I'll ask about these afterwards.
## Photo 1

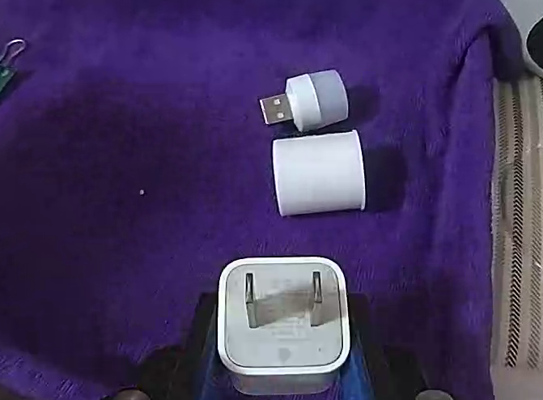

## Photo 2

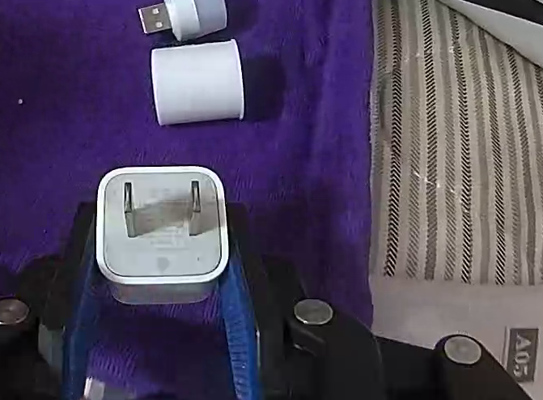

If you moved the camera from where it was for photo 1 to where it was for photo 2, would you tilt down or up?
down

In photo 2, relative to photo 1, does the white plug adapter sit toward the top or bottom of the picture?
top

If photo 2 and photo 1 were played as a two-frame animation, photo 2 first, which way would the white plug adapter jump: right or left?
right

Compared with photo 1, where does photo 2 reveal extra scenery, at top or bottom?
bottom

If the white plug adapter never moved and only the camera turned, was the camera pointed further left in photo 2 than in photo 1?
no

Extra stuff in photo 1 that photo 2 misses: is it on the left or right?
left

